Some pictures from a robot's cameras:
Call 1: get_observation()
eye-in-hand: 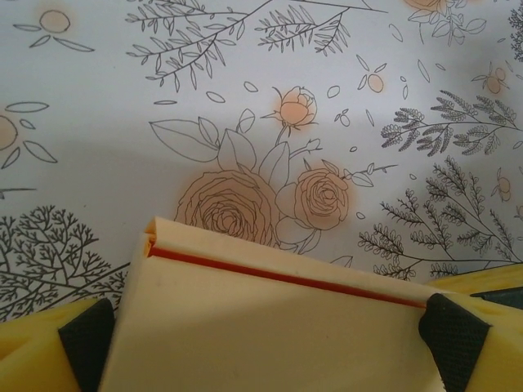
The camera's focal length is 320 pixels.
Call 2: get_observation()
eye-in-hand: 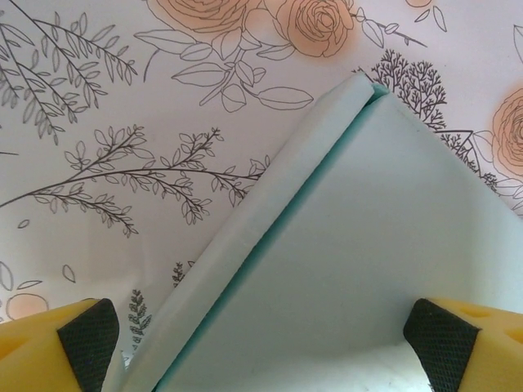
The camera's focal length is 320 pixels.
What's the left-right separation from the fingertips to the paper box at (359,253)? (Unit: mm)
23 mm right
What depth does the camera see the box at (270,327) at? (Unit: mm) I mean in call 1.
roughly 73 mm
